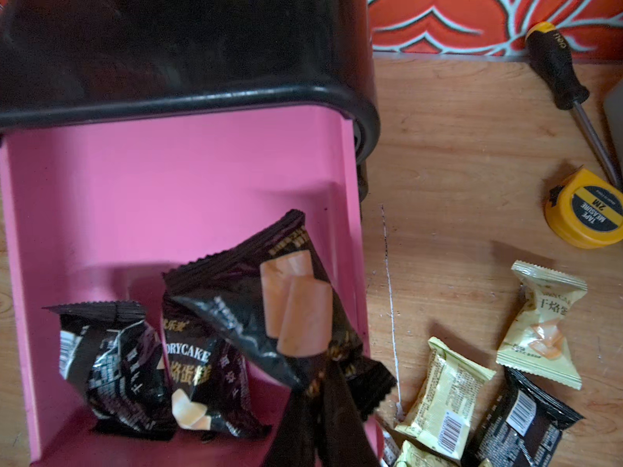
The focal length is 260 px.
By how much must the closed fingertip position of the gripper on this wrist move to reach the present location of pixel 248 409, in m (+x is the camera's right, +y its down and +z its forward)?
(-0.035, 0.034, 0.039)

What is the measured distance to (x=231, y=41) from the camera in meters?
0.107

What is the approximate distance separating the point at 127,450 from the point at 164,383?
31 mm

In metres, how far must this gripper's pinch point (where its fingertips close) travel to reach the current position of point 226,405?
0.059

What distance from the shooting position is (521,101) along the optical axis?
0.286m

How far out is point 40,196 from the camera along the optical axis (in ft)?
0.469

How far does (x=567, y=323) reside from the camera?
0.224 meters

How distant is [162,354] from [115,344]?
2.4 cm

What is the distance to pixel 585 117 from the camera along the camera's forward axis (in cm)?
26.2

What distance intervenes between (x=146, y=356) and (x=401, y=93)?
33.7cm

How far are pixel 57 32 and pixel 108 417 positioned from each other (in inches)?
6.91

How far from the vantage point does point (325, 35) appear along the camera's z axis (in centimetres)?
10.5

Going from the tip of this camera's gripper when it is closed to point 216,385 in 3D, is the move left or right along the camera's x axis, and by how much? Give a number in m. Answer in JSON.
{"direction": "left", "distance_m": 0.048}

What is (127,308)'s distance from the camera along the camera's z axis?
132 mm

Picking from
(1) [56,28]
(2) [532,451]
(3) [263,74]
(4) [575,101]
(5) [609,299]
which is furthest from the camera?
(4) [575,101]

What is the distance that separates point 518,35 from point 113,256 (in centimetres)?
44.8

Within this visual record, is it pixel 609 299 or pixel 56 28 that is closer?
pixel 56 28

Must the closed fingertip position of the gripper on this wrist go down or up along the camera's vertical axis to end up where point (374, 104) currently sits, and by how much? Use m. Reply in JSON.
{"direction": "up", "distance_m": 0.101}

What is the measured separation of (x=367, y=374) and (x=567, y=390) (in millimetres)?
243

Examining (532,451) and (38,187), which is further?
(532,451)

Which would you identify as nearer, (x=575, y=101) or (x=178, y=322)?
(x=178, y=322)

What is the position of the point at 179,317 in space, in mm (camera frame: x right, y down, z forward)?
(-65, 38, 131)

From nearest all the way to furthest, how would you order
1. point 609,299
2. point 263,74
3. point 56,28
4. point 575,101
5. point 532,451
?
point 263,74 < point 56,28 < point 532,451 < point 609,299 < point 575,101

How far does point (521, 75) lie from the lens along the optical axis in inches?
11.65

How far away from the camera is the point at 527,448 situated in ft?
0.634

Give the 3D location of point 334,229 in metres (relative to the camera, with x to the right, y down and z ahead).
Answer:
(0.013, -0.002, 0.140)

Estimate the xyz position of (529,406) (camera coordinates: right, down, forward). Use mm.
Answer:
(169, 125, 200)
